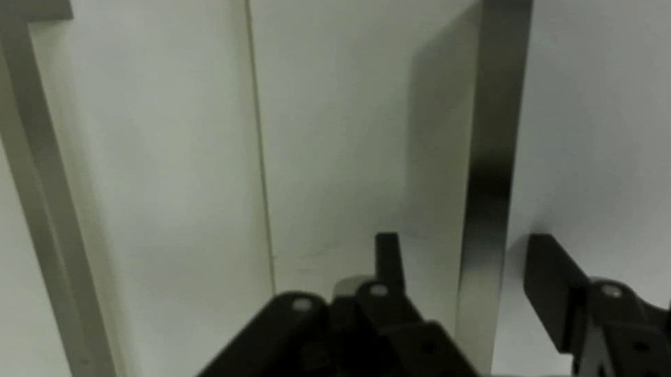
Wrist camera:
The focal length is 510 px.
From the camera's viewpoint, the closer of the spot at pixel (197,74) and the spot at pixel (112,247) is the spot at pixel (197,74).
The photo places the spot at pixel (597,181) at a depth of 14.6 centimeters.
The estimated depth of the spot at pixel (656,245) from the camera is 14.8 centimeters.
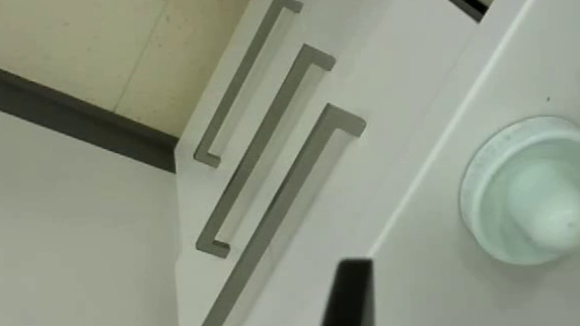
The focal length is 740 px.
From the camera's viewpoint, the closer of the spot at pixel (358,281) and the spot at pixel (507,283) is the spot at pixel (358,281).
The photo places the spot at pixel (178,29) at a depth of 136.7 centimeters.
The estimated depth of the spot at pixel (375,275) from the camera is 48.8 centimeters.
